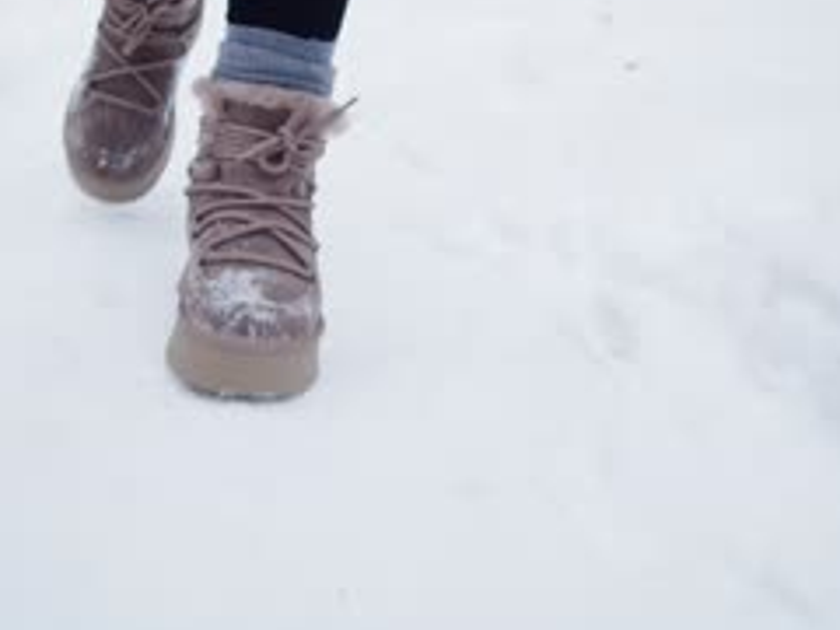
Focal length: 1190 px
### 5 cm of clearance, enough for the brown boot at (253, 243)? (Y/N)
N

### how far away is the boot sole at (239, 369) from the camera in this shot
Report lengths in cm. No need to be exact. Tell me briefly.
Approximately 80 cm.

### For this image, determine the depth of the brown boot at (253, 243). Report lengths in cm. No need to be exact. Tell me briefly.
The depth is 87 cm.

